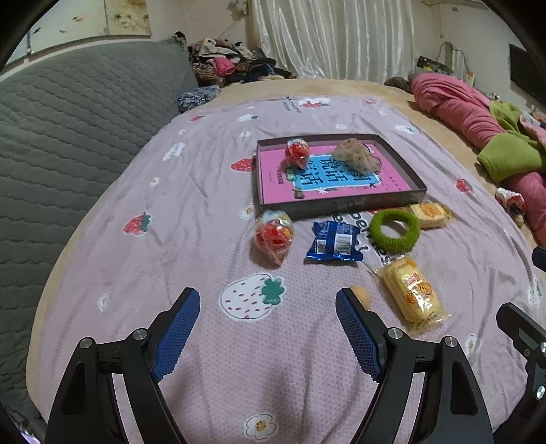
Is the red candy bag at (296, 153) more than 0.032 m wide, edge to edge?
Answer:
yep
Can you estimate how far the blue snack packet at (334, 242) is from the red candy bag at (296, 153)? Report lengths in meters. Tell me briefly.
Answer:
approx 0.206 m
